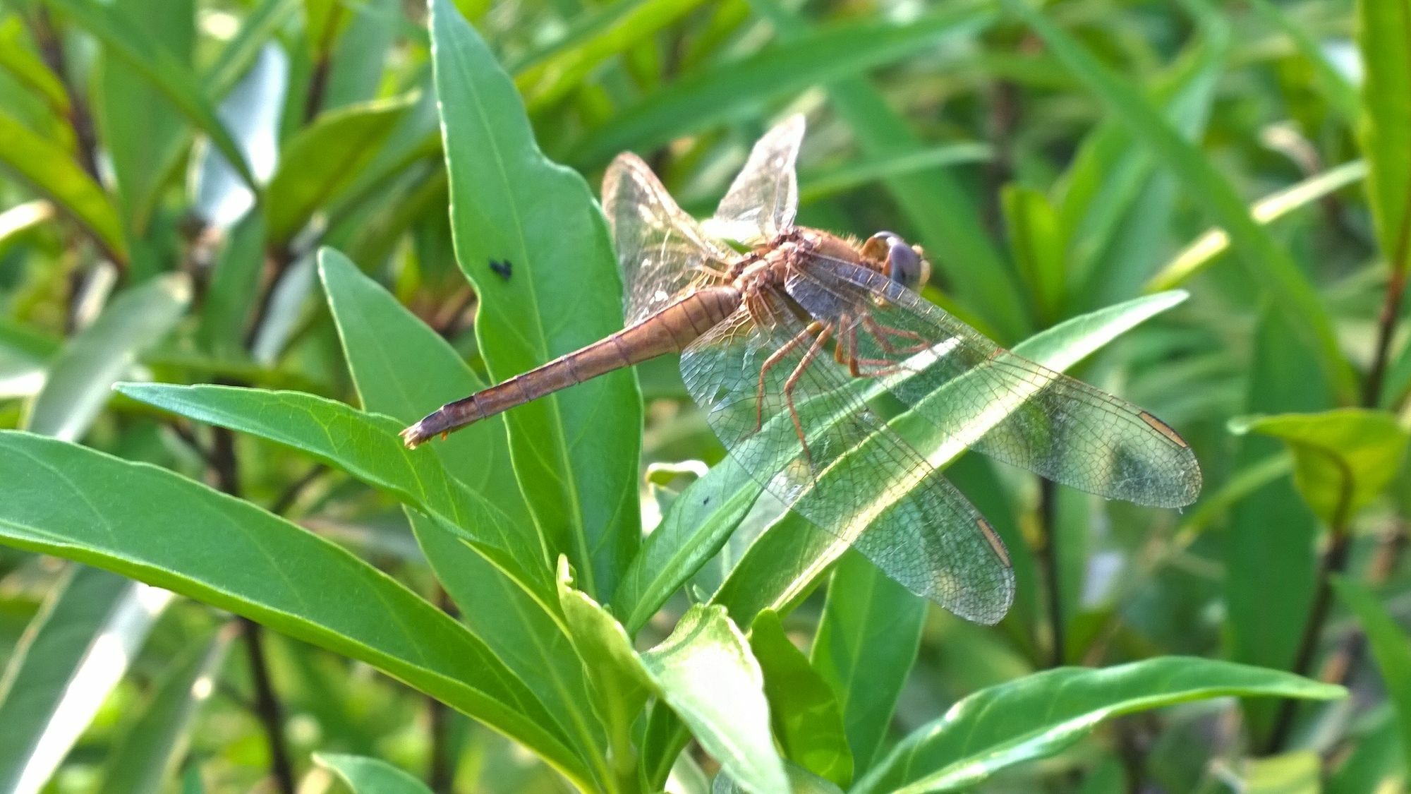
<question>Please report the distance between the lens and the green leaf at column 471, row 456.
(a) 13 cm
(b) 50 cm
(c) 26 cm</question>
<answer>(a)</answer>
